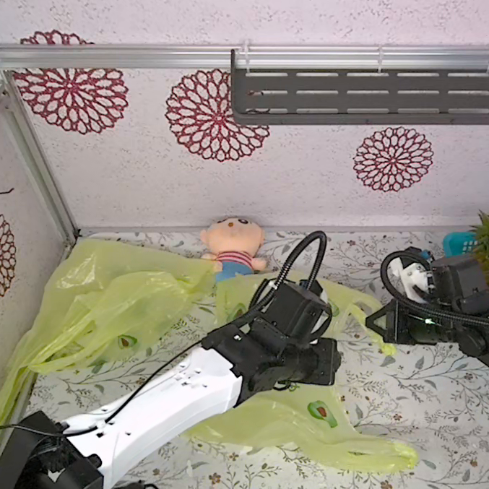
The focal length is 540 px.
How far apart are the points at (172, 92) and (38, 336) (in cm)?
53.6
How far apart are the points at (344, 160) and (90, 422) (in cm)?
82.6
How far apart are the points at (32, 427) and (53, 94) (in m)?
0.78
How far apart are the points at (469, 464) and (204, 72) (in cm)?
83.3
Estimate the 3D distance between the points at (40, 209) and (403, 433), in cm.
89.5
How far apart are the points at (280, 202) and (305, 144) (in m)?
0.17
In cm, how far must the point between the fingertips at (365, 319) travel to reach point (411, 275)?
11.1
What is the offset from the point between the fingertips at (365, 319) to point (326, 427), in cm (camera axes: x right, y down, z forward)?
-6.7, 15.9, -6.6
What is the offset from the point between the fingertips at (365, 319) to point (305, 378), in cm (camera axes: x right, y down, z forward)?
-10.0, 7.2, -14.0
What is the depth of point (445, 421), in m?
0.94
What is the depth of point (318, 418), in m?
0.83
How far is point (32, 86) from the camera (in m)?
1.00
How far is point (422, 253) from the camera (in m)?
0.82
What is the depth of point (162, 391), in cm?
52.2
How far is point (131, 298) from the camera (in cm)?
95.9
